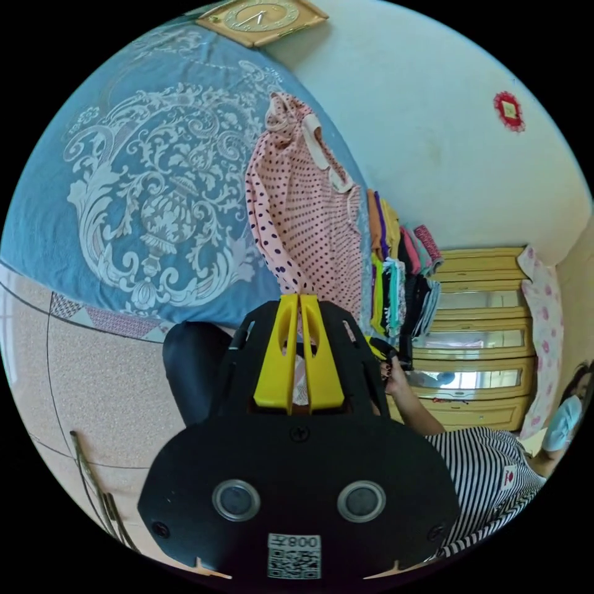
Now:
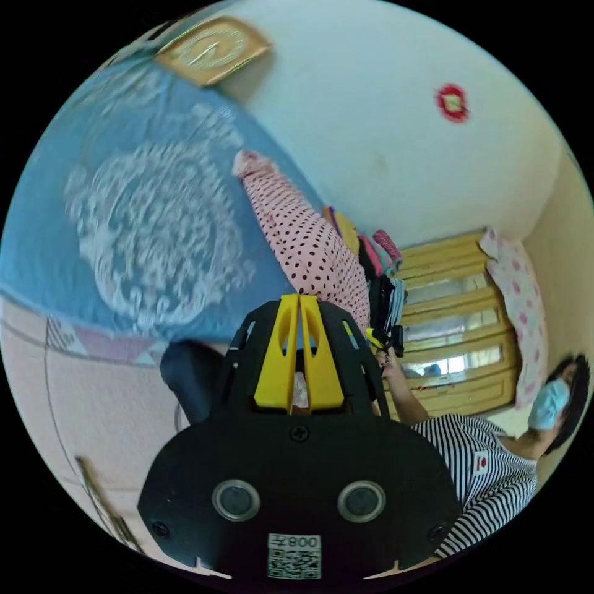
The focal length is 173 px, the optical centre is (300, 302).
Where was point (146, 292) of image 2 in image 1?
[148, 257]
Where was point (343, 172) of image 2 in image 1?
[393, 156]
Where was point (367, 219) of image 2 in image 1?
[410, 212]
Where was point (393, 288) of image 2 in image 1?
[428, 289]
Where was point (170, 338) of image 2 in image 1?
[177, 320]
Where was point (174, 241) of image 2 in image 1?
[197, 193]
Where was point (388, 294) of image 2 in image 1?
[422, 295]
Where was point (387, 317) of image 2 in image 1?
[417, 320]
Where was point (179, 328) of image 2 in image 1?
[190, 310]
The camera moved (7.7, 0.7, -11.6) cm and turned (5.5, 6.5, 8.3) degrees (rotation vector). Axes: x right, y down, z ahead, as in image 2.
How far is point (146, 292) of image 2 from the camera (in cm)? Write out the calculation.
Same point in image 1: (148, 257)
Lens distortion: too large to triangulate
Depth by eye ≈ 28.9 cm
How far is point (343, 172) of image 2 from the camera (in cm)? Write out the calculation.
Same point in image 1: (393, 156)
Lens distortion: too large to triangulate
Depth by eye ≈ 128.8 cm
